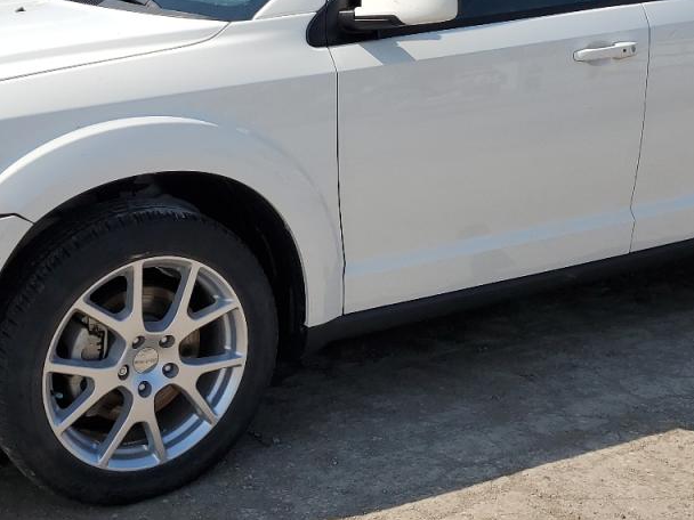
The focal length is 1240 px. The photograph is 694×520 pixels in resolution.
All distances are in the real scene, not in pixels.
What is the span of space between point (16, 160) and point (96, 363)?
0.60 metres

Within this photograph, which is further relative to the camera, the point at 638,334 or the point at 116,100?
the point at 638,334

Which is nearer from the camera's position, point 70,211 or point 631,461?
point 70,211

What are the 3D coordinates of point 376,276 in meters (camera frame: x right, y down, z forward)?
(0.09, 0.05, 3.75)

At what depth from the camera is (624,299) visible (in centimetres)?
534

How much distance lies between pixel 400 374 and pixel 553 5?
140cm

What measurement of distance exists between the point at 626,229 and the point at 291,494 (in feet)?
5.12

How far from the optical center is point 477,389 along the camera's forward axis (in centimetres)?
433

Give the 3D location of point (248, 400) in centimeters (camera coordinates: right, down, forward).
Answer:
(-28, 40, 358)

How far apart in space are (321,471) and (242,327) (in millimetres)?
525

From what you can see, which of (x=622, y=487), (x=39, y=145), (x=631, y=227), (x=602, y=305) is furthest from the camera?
(x=602, y=305)

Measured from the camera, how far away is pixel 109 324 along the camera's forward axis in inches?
129

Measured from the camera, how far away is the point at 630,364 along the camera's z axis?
460 cm

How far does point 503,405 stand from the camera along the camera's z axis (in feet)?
13.8

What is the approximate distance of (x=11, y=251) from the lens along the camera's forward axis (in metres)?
3.07

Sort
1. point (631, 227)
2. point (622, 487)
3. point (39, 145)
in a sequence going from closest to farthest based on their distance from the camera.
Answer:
point (39, 145)
point (622, 487)
point (631, 227)

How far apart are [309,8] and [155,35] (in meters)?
0.46

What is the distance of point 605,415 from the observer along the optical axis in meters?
4.14

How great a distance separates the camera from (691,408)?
4.20 meters

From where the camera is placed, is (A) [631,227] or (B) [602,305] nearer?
(A) [631,227]

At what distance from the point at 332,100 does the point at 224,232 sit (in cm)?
50

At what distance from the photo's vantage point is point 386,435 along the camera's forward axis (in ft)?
13.0

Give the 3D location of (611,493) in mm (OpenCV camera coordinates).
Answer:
(748, 657, 3600)
